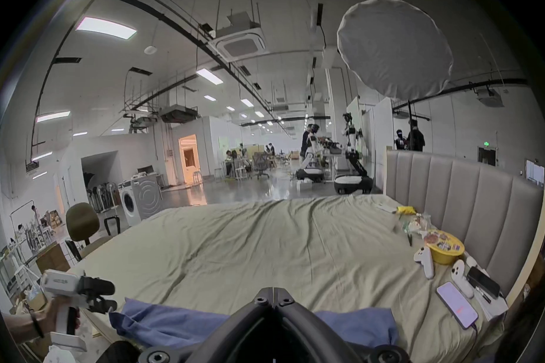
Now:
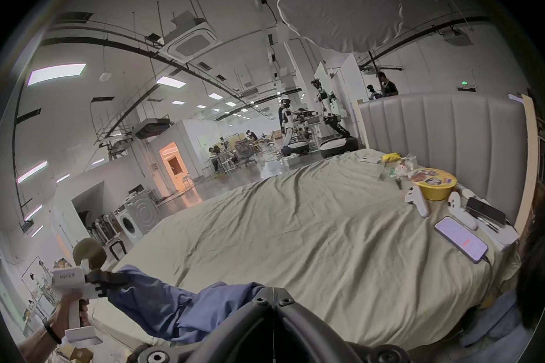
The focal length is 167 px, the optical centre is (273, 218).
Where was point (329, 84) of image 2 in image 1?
[359, 120]
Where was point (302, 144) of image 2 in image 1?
[318, 171]
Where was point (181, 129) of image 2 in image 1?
[205, 125]
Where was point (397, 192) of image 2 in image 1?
[407, 248]
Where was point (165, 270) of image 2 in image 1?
[159, 268]
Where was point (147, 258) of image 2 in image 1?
[142, 247]
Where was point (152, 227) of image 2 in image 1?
[152, 213]
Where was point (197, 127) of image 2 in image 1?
[221, 127]
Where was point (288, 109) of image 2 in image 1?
[314, 135]
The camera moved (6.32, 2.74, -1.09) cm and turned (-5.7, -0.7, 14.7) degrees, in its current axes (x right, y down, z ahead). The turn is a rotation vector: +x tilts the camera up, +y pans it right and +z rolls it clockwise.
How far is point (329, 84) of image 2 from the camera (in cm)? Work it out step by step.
Same point in image 1: (359, 120)
Lens distortion: too large to triangulate
Depth ≈ 295.2 cm
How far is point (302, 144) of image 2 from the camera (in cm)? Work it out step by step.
Same point in image 1: (318, 171)
Lens distortion: too large to triangulate
Depth ≈ 382.9 cm
